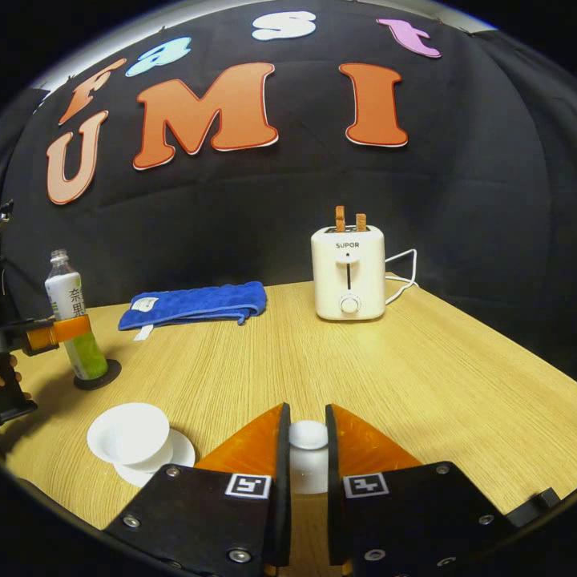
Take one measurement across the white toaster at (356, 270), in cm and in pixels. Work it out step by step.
Actual span ≈ 12.0 cm
Opposite edges: (313, 274), (385, 269)
Apparent span = √((385 − 313)² + (274 − 269)²) = 72 px
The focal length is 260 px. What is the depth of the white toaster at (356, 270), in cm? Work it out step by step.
Distance from the camera = focal length × actual span / apparent span = 260 × 12.0 / 72 = 43.3 cm
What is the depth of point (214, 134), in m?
0.483
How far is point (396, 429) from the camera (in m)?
0.188
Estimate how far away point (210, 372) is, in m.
0.313
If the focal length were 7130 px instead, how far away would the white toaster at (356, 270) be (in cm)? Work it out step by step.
Distance from the camera = focal length × actual span / apparent span = 7130 × 12.0 / 72 = 1188.3 cm
